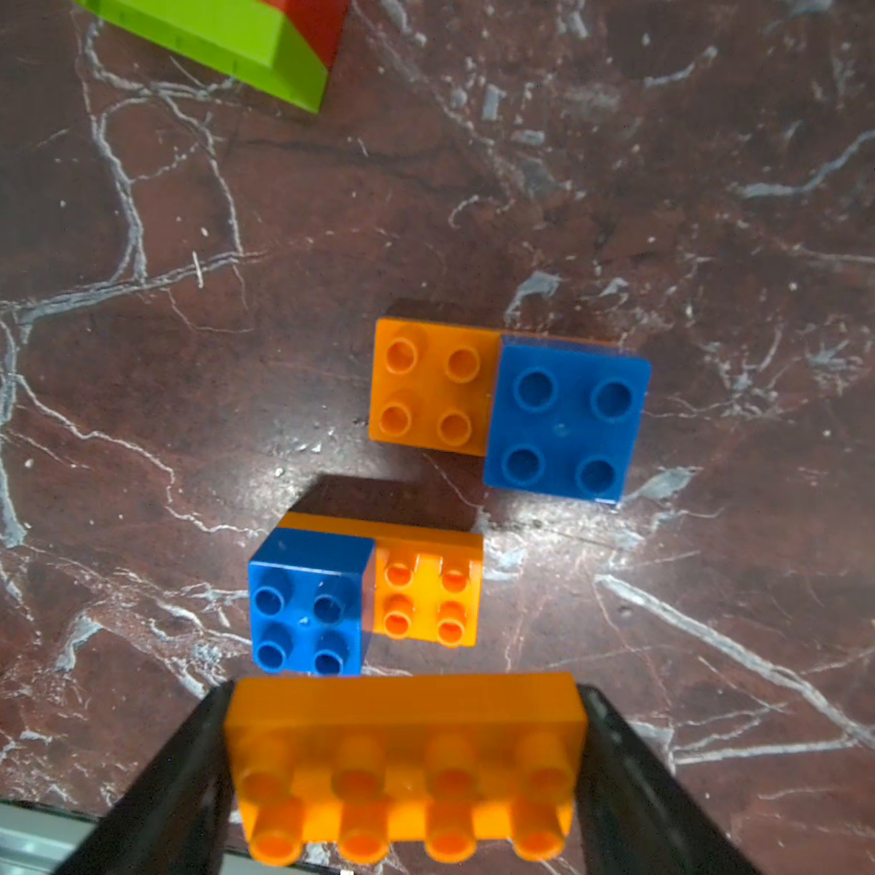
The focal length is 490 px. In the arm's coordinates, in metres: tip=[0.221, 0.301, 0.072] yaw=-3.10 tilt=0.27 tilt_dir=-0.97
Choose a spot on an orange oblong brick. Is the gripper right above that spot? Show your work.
Orange oblong brick: at (439, 760)
Spot straight below the gripper: (404, 710)
Error right in the image ≈ 0.008 m
Error up in the image ≈ 0.002 m
Image right, in the arm's axes = (cos(yaw), sin(yaw)) = (cos(-3.10), sin(-3.10)) = (-0.999, -0.042)
Image up, in the arm's axes = (-sin(yaw), cos(yaw)) = (0.042, -0.999)
Move = error right × image right + error up × image up = 0.008 × (-0.999, -0.042) + 0.002 × (0.042, -0.999) = (-0.008, -0.002) m
New position = tip + move = (0.221, 0.301) + (-0.008, -0.002) = (0.213, 0.299) m
Distance to move = √((-0.008)² + (-0.002)²) = 0.008 m
Lined up (within 0.02 m)? 0.008 < 0.02, so yes
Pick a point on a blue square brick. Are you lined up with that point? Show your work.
Blue square brick: at (570, 390)
Spot straight below the gripper: (404, 710)
Error right in the image ≈ 0.032 m
Error up in the image ≈ 0.054 m
Image right, in the arm's axes = (cos(yaw), sin(yaw)) = (cos(-3.10), sin(-3.10)) = (-0.999, -0.042)
Image up, in the arm's axes = (-sin(yaw), cos(yaw)) = (0.042, -0.999)
Move = error right × image right + error up × image up = 0.032 × (-0.999, -0.042) + 0.054 × (0.042, -0.999) = (-0.030, -0.055) m
New position = tip + move = (0.221, 0.301) + (-0.030, -0.055) = (0.191, 0.246) m
Distance to move = √((-0.030)² + (-0.055)²) = 0.063 m
Lined up (within 0.02 m)? 0.063 ≥ 0.02, so no
